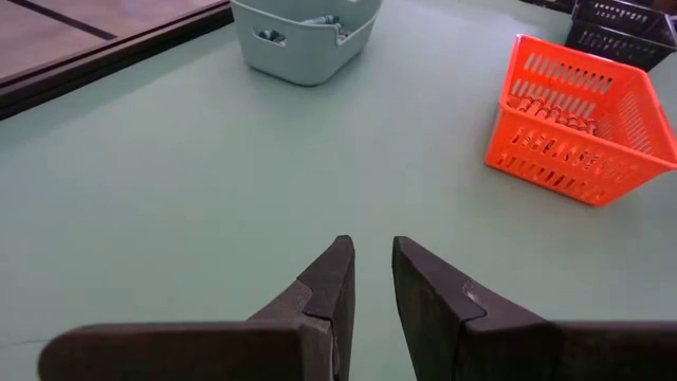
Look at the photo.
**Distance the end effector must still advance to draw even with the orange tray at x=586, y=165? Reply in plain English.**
13cm more.

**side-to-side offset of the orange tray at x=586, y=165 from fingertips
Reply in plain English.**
Roughly 16cm to the right.

